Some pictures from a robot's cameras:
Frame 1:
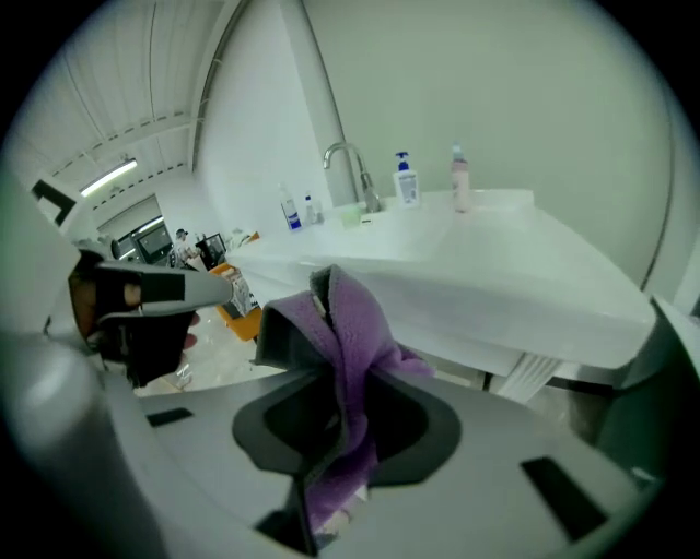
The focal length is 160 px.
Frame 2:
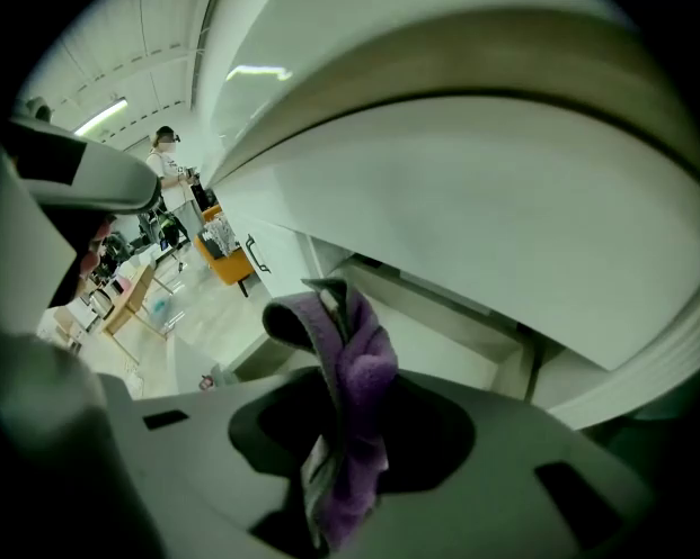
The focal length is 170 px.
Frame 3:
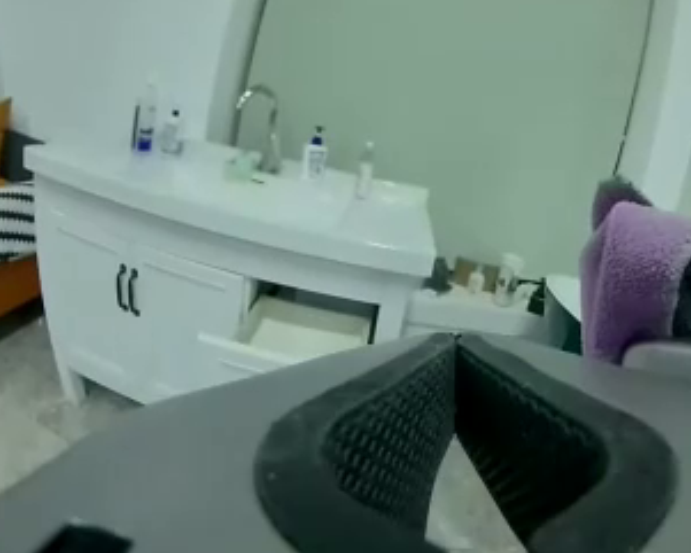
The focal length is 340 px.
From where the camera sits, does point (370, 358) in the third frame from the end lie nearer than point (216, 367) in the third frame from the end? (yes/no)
Yes
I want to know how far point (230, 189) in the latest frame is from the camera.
1006mm
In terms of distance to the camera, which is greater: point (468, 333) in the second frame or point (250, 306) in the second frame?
Point (250, 306) in the second frame
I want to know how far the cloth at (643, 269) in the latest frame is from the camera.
79mm
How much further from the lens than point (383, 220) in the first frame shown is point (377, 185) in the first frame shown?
229mm
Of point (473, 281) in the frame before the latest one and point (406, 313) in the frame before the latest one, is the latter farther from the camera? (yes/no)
Yes
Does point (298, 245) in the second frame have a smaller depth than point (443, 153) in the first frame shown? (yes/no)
Yes
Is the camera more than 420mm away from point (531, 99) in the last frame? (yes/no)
Yes
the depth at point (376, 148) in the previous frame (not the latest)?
64mm
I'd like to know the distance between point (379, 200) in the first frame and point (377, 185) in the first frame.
279mm
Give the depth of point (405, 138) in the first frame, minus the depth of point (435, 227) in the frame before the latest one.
470mm
